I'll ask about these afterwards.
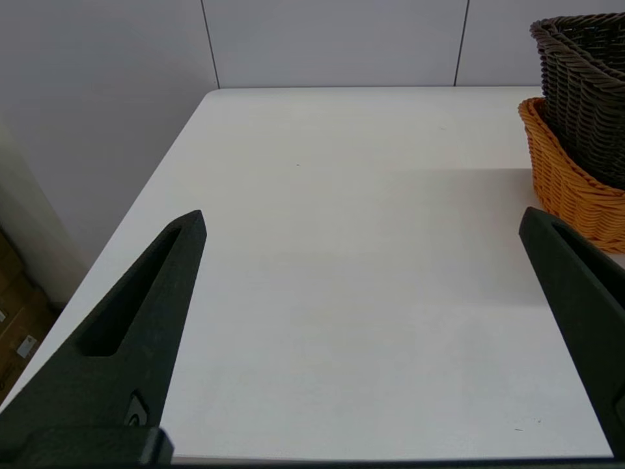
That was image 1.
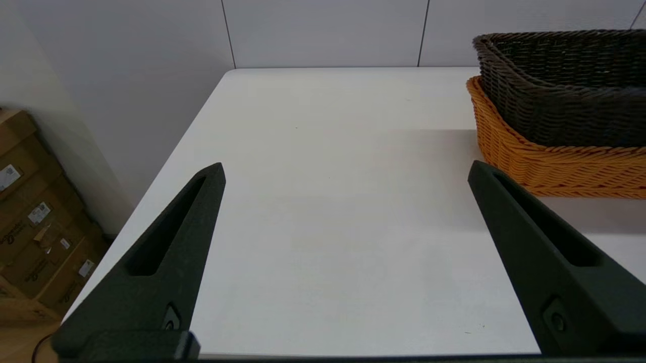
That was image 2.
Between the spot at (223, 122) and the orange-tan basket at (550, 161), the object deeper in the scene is the spot at (223, 122).
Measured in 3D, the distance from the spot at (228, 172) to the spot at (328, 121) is nineteen centimetres.
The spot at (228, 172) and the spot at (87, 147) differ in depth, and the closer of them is the spot at (228, 172).
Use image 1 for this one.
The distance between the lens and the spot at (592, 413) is twenty-seven centimetres.
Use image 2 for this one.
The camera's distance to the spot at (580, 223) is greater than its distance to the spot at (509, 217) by twenty-seven centimetres.
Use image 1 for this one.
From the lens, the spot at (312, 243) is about forty-two centimetres away.
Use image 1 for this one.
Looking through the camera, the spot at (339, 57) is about sixty-seven centimetres away.
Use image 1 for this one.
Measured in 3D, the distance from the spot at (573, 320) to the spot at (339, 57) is sixty-five centimetres.
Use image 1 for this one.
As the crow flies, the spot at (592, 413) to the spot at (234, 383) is twenty-five centimetres.
